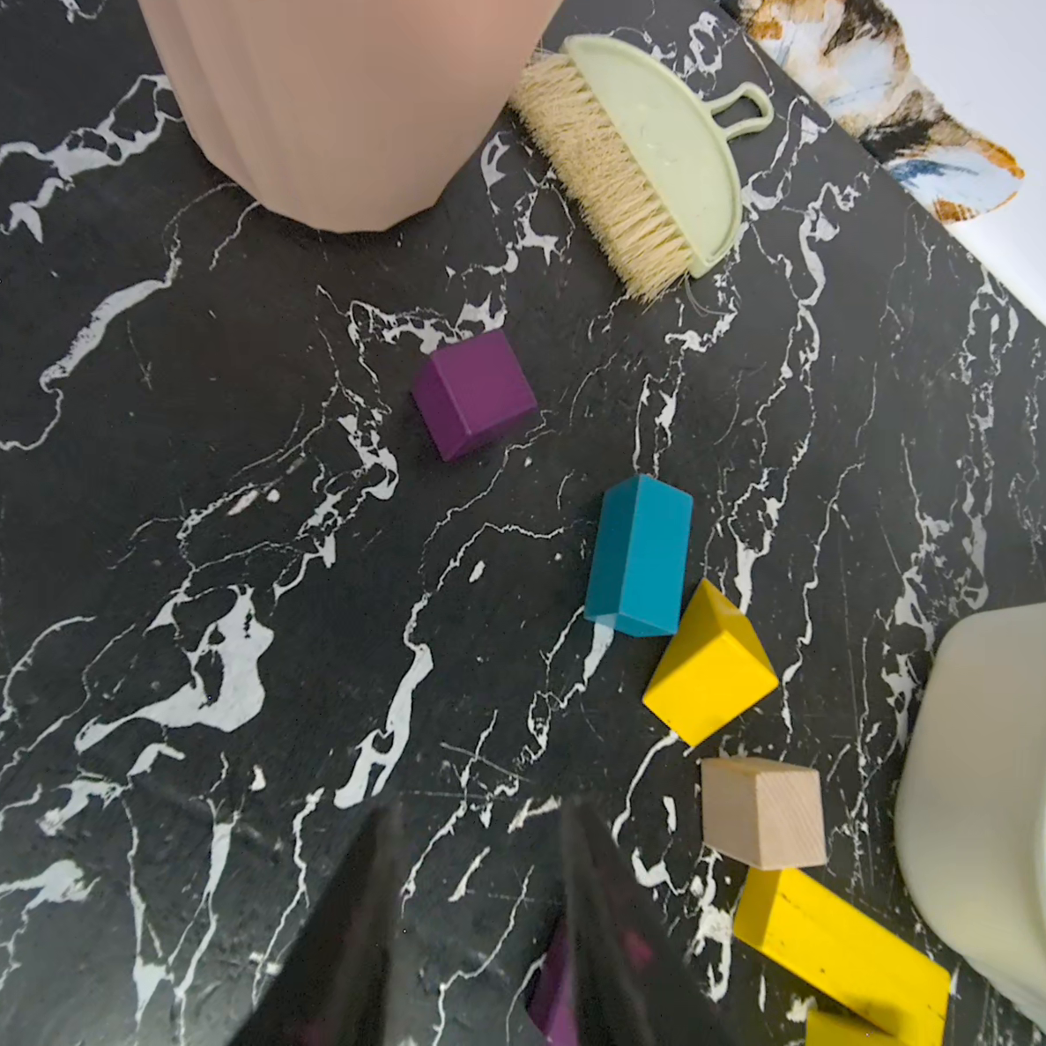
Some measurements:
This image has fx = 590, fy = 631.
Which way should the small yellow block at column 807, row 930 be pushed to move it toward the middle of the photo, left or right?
Left.
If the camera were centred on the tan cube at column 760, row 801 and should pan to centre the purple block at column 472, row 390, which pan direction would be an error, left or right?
Right.
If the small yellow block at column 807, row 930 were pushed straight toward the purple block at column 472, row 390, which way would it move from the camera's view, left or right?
Left.
